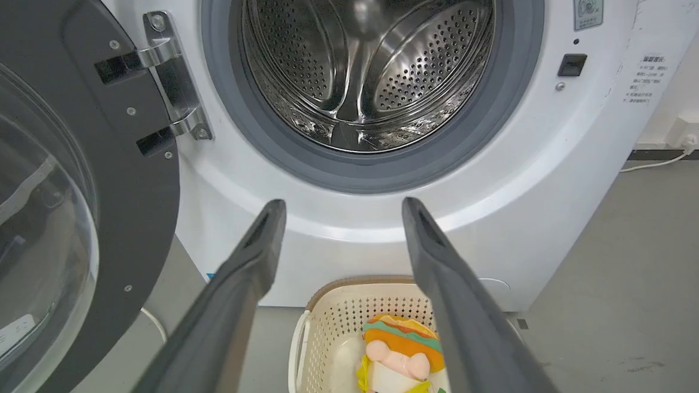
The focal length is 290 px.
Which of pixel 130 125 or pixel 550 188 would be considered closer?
pixel 130 125

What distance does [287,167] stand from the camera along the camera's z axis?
1.279 ft

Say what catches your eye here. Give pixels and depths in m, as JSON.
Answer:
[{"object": "open round door", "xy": [61, 209], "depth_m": 0.240}, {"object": "doll", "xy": [399, 353], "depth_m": 0.466}]

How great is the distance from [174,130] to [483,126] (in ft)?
1.142

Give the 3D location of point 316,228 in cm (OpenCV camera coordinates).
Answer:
(-5.1, 4.9, 44.9)

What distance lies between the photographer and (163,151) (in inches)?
12.17

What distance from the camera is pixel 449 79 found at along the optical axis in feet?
1.196

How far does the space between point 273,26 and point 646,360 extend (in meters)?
0.822

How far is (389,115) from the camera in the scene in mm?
427

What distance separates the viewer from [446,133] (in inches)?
14.83

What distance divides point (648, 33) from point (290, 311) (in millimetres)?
665

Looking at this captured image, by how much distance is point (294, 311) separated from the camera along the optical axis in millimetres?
612

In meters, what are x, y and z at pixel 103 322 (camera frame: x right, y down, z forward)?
(-0.263, 0.135, 0.307)

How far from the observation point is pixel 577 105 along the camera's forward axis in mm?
307

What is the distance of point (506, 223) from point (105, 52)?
48.1 centimetres

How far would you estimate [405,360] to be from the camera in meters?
0.455

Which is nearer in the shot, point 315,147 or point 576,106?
point 576,106

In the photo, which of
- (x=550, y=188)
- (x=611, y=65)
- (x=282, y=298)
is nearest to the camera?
(x=611, y=65)
